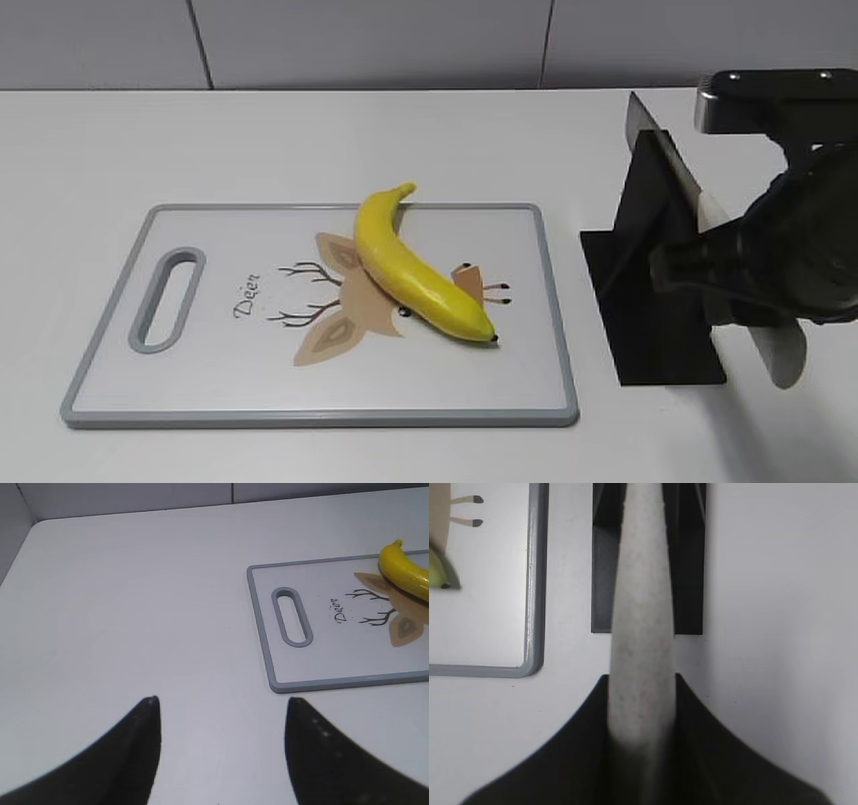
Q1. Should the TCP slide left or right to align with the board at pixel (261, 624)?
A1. Hmm, right.

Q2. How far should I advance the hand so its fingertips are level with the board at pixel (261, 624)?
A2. I'd say 31.7cm.

